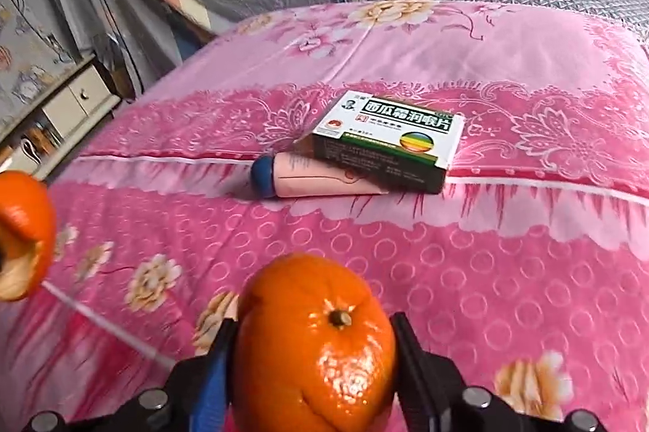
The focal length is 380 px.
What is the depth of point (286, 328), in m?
0.092
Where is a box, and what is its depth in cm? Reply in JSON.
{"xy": [400, 143], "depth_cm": 23.4}
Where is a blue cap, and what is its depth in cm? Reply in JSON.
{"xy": [263, 184], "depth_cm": 26.9}
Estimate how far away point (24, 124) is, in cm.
171.3
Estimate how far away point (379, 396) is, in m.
0.089
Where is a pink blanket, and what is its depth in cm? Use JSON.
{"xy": [551, 271], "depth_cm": 17.0}
